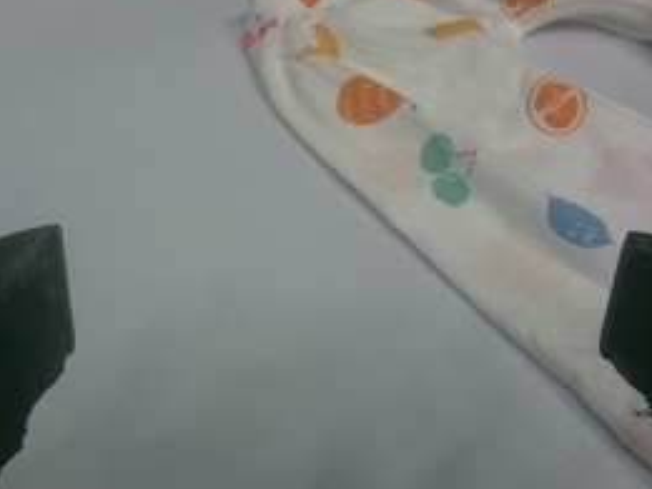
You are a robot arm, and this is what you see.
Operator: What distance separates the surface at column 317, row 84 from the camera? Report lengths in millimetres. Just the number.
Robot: 246
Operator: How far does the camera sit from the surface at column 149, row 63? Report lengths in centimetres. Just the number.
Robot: 26.3
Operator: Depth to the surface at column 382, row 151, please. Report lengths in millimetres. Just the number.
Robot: 230
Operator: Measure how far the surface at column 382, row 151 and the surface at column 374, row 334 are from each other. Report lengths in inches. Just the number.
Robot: 3.4
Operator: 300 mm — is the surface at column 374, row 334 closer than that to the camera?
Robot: Yes.
